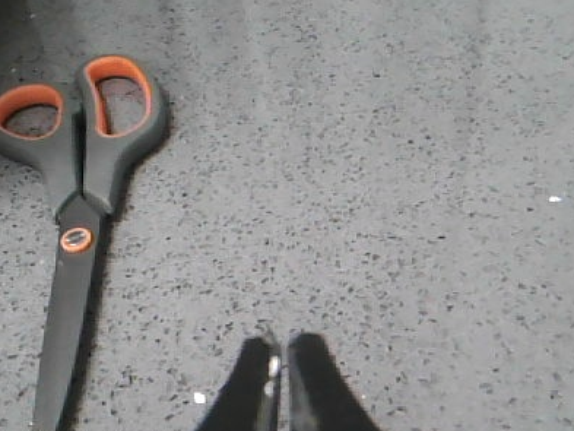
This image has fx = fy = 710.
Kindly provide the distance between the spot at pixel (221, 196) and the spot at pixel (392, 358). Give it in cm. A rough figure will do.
Roughly 10 centimetres in a straight line.

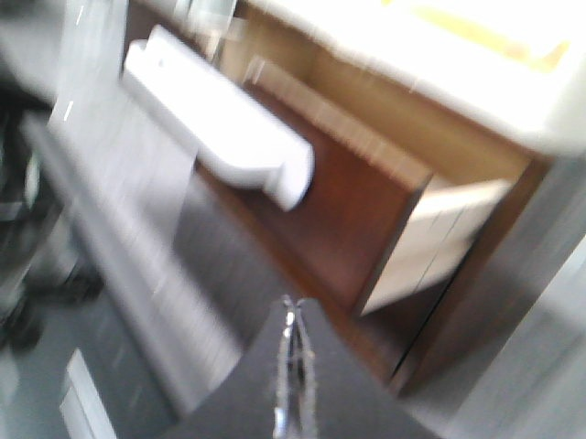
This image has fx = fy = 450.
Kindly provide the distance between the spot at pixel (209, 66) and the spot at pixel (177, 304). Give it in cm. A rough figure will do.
Roughly 19 centimetres in a straight line.

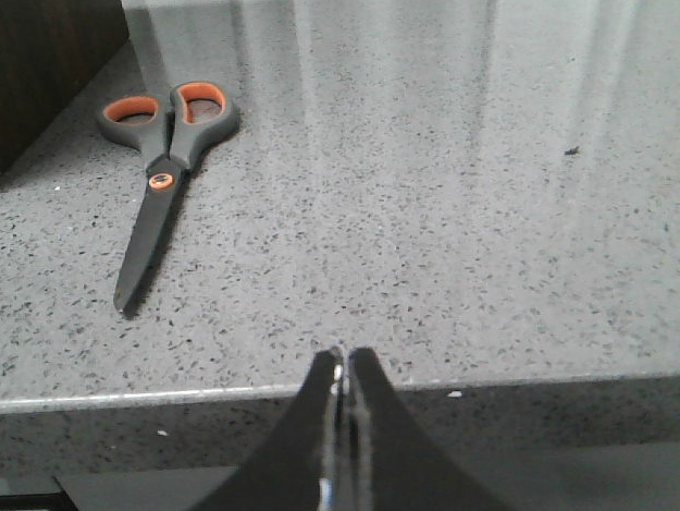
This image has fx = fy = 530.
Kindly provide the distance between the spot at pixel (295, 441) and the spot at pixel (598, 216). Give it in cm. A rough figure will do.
Roughly 19 centimetres in a straight line.

